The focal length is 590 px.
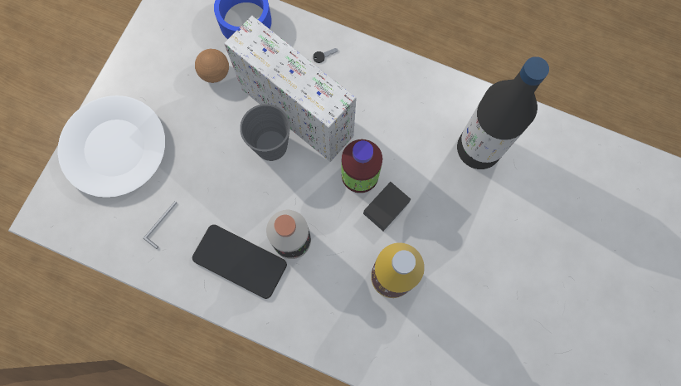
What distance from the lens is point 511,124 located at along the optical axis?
2.621 feet

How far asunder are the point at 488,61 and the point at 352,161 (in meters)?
1.21

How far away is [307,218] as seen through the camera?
3.181 ft

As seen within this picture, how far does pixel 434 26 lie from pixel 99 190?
4.364 ft

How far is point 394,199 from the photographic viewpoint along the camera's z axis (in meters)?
0.95

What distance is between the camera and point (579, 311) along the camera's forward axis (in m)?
0.93

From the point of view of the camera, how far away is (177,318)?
1.73m

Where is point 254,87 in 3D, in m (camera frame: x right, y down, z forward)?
(-0.138, -0.169, 0.950)

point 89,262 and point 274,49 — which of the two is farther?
point 89,262

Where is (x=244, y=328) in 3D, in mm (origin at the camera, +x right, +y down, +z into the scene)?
(-150, 211, 927)

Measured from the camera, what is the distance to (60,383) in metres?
1.22

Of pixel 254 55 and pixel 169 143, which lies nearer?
pixel 254 55

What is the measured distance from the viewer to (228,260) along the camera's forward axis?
94.5cm

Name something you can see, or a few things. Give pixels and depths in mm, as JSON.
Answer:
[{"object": "phone", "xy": [240, 261], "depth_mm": 944}, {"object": "bottle", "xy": [502, 116], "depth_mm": 795}, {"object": "key", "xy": [323, 56], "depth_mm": 1036}, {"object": "plate", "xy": [111, 146], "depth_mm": 995}]

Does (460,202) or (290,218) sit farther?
(460,202)

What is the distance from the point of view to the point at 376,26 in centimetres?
195.8

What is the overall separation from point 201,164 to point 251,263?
189mm

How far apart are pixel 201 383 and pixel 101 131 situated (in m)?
0.94
